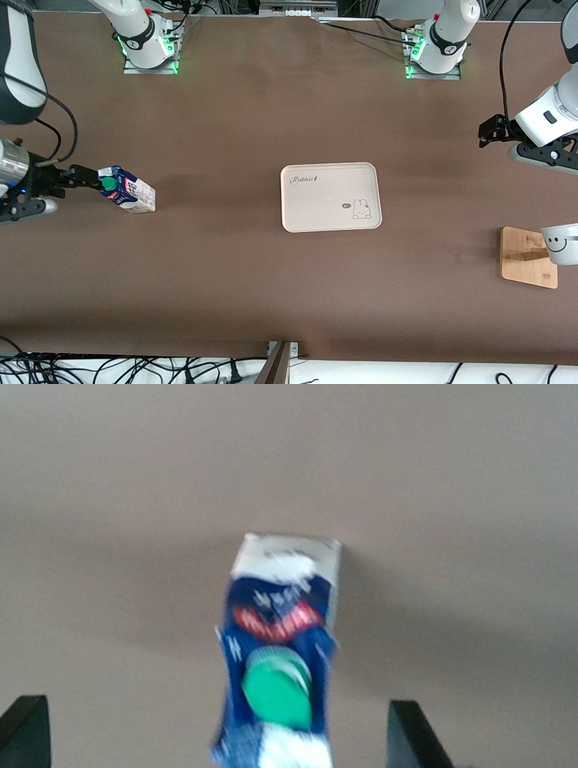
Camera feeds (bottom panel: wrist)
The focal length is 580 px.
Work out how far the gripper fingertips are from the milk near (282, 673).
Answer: 10.0cm
